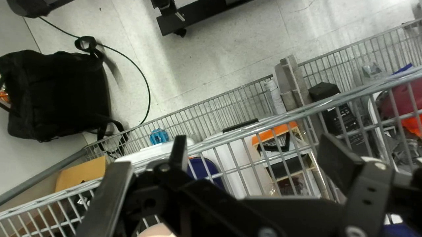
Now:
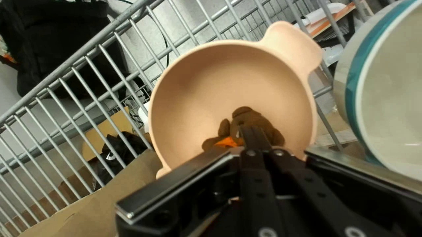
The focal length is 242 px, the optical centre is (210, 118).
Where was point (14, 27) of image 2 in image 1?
[18, 80]
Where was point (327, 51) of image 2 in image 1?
[269, 153]
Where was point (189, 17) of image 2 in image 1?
[173, 79]
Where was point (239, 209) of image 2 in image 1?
on the gripper
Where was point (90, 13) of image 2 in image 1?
[88, 69]
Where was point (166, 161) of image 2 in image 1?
out of view
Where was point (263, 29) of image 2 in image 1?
[231, 107]
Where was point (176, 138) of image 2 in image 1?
out of view
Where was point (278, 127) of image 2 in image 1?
out of view
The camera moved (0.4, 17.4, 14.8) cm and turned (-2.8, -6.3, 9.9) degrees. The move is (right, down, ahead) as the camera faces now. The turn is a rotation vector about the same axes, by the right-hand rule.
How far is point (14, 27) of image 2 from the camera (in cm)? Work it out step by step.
Same point in image 1: (18, 80)
Lens distortion: small
Corrected for the turn = (18, 80) rotated by (2.8, 6.3, -9.9) degrees = (53, 100)
Disparity in y = 100 − 27 = 73 px
Pixels from centre = 100 − 118 = -18 px
Depth = (focal length × move down − pixels from centre × move ahead) ÷ disparity = (242 × 17.4 − (-18) × 14.8) ÷ 73 = (4210.8 − (-266.4)) ÷ 73 = 4477.2 ÷ 73 = 61.3 cm
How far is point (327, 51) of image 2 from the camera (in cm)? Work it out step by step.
Same point in image 1: (269, 153)
Lens distortion: small
Corrected for the turn = (269, 153) rotated by (2.8, 6.3, -9.9) degrees = (302, 129)
Disparity in y = 129 − 51 = 78 px
Pixels from centre = 129 − 118 = 11 px
Depth = (focal length × move down − pixels from centre × move ahead) ÷ disparity = (242 × 17.4 − 11 × 14.8) ÷ 78 = (4210.8 − 162.8) ÷ 78 = 4048 ÷ 78 = 51.9 cm
